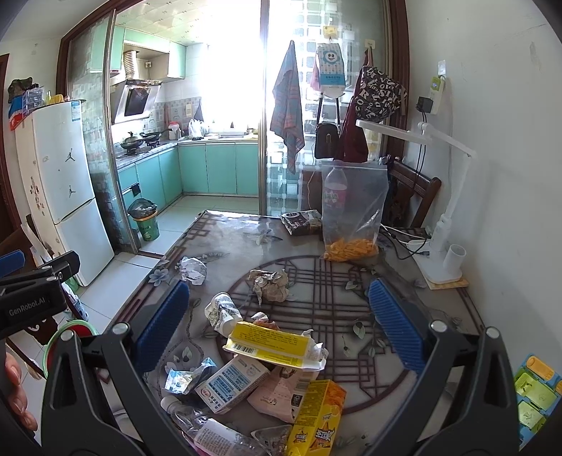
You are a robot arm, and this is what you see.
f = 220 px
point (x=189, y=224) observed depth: 2.237 meters
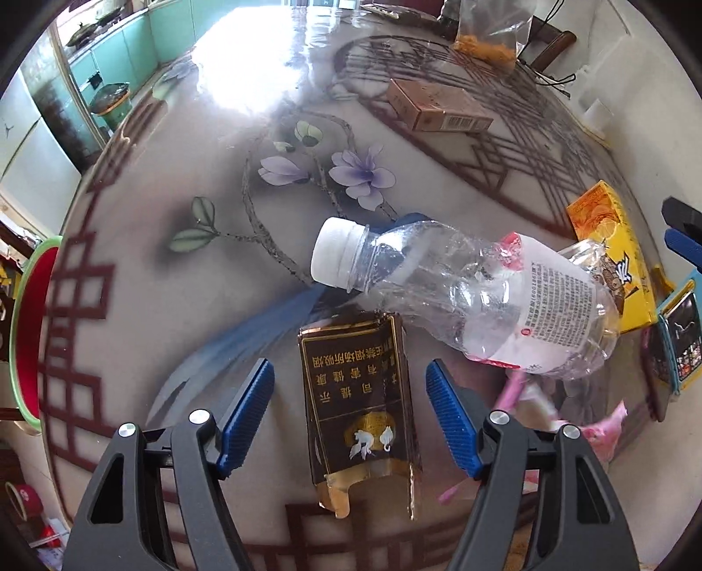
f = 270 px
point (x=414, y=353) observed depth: 0.134 meters
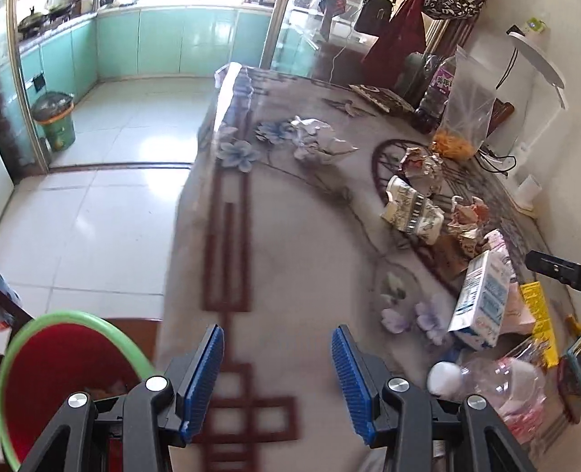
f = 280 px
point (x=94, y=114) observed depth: 1.544 meters
